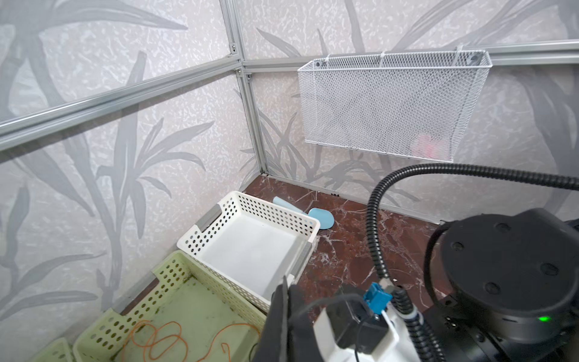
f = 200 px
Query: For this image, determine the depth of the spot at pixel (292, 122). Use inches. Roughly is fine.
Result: 28in
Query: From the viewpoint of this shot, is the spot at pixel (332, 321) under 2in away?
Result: nope
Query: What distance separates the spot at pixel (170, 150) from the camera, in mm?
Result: 537mm
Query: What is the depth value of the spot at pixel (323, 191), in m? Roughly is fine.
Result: 0.71m
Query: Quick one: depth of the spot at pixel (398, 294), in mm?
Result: 140mm
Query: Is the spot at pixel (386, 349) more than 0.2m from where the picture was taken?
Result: nope
